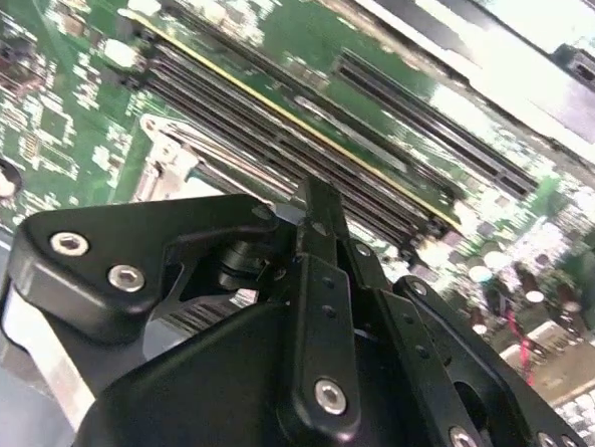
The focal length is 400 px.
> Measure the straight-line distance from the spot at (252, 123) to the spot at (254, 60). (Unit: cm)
2.5 cm.
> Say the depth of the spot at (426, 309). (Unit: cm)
11.4 cm.
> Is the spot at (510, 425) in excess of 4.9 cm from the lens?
Yes.
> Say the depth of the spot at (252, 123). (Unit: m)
0.169 m.
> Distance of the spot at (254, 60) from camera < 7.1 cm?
No.
